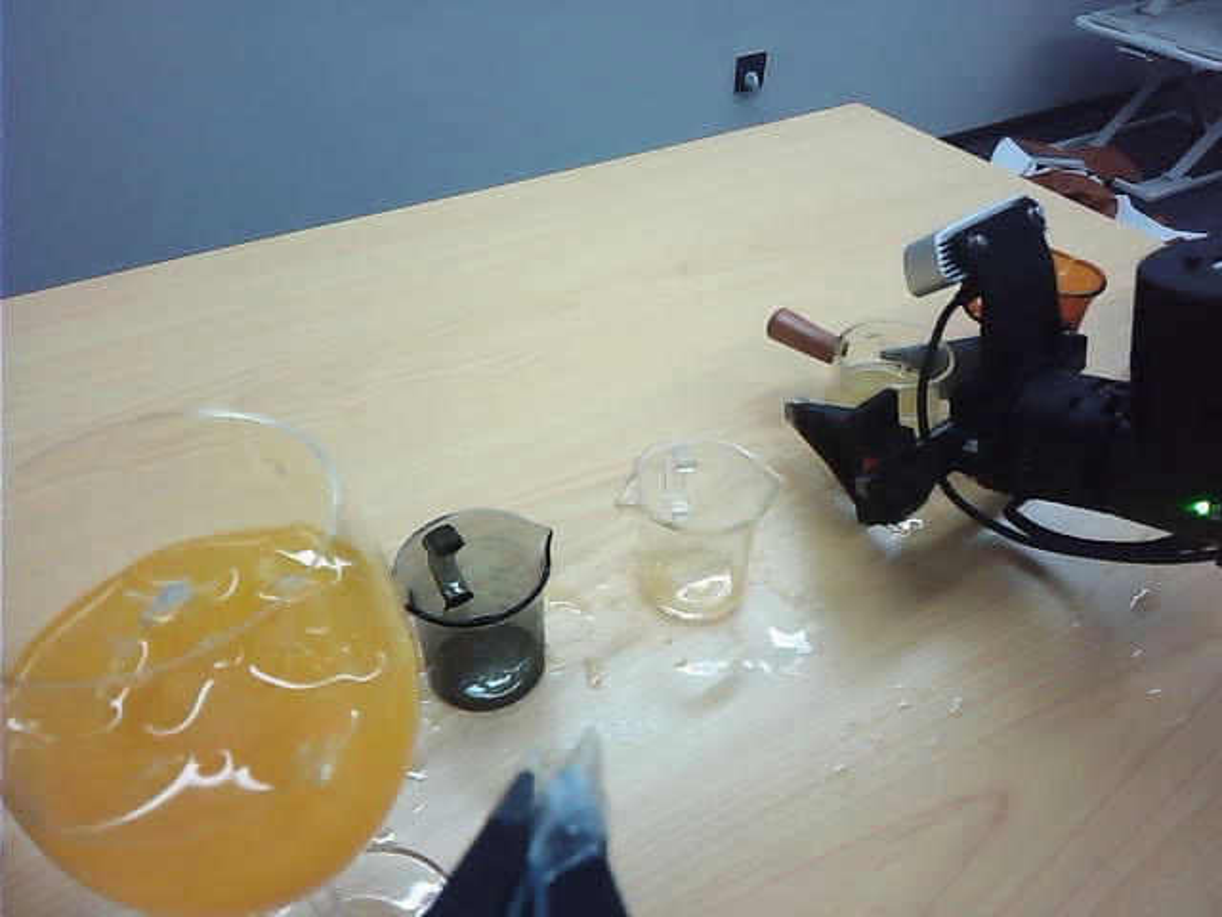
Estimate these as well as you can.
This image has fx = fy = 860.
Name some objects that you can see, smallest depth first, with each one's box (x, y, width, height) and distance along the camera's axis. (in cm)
wine glass: [4, 409, 414, 506]; 16.5 cm
clear glass pitcher: [615, 439, 168, 182]; 40.3 cm
clear glass pitcher: [825, 321, 130, 107]; 45.0 cm
orange glass cup: [968, 250, 139, 81]; 49.9 cm
black power outlet: [733, 52, 35, 42]; 214.0 cm

